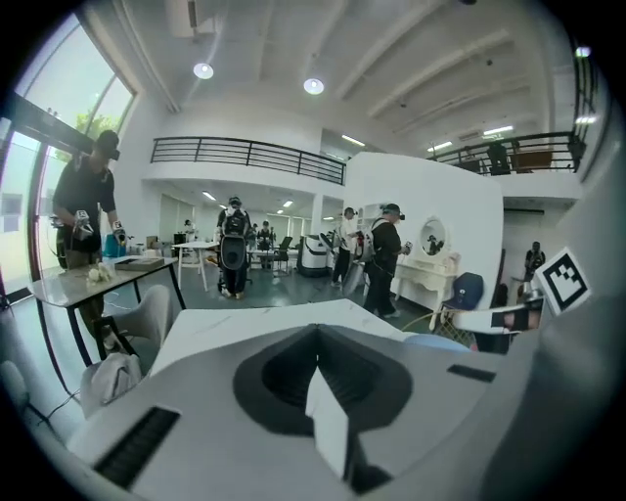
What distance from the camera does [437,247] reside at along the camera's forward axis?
1.904 meters

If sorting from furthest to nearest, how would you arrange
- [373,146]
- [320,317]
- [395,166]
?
1. [373,146]
2. [395,166]
3. [320,317]

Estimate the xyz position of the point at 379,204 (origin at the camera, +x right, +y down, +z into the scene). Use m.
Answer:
(1.370, -0.981, 2.858)

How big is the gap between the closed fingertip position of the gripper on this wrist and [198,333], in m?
0.419

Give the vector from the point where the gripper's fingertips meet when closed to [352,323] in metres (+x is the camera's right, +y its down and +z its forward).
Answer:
(0.135, 0.209, 0.390)

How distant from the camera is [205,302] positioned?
1.753 m

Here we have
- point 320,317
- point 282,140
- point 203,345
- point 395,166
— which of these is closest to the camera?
point 203,345

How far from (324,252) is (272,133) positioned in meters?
3.918

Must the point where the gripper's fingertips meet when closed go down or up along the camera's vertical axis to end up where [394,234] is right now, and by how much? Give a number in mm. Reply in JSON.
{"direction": "up", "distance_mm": 249}

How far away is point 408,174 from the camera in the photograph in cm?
237.6

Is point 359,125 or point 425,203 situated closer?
point 425,203

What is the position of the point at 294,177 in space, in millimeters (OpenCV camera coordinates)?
(-529, -2126, 3935)

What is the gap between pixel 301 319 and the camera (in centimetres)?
49.8

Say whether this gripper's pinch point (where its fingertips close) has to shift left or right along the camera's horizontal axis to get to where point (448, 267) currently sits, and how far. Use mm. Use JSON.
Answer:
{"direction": "right", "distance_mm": 1896}

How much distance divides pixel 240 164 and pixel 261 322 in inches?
170.31

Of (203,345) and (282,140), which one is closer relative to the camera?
(203,345)

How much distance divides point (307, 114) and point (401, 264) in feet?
17.384

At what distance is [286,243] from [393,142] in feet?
20.402

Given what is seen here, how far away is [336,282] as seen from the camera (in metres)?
3.286

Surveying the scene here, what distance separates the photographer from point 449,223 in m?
1.743

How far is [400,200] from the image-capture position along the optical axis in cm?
258.4

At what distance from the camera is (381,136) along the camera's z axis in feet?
15.595

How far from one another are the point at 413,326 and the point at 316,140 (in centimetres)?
546.0

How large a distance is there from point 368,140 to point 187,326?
261.24 inches

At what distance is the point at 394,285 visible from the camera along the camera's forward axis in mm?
2657

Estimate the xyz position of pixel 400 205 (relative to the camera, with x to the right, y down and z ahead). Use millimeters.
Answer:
(1711, -903, 2587)

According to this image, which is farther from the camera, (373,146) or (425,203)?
(373,146)
